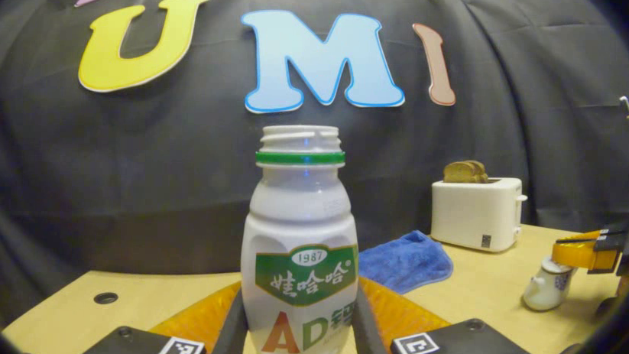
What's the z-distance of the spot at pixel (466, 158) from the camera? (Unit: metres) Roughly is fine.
0.67m

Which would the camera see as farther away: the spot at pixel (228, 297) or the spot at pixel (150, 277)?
the spot at pixel (150, 277)

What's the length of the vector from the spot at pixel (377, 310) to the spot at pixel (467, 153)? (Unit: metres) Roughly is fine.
0.75m

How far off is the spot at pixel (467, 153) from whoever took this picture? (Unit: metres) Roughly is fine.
0.67m

